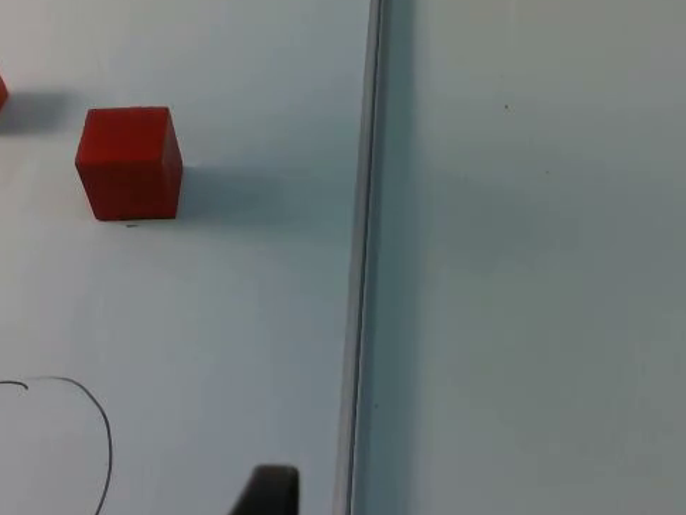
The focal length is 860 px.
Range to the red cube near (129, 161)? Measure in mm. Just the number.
505

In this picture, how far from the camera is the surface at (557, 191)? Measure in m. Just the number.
0.546

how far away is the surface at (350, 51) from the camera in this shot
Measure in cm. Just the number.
65.7

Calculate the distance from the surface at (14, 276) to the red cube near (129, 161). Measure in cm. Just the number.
10.0

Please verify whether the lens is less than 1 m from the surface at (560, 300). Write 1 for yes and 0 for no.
1

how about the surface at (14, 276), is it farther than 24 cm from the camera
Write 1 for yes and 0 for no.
1

